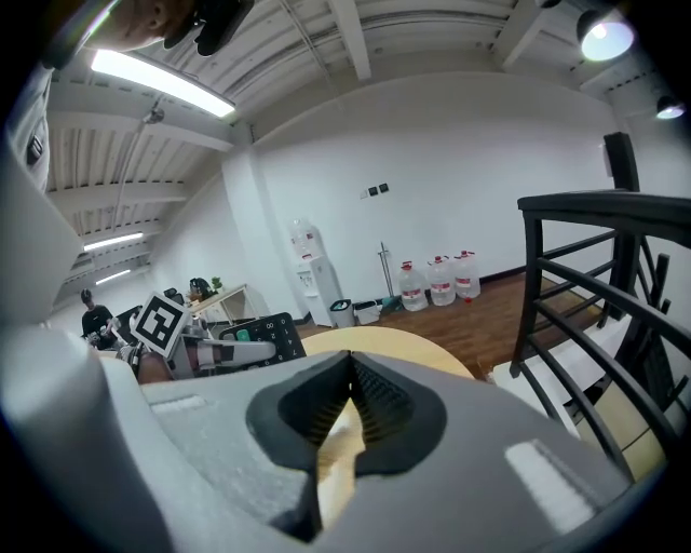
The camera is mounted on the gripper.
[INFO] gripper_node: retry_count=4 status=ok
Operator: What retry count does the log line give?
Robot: 4 retries
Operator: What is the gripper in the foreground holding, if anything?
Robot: It doesn't appear to be holding anything.
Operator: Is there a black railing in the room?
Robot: Yes, there is a black railing on the right.
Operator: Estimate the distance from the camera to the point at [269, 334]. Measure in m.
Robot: roughly 0.21 m
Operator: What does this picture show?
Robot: A wide-angle view from a gripper in a white-walled room with a round wooden table, a water dispenser, large water bottles on the floor and a black railing.
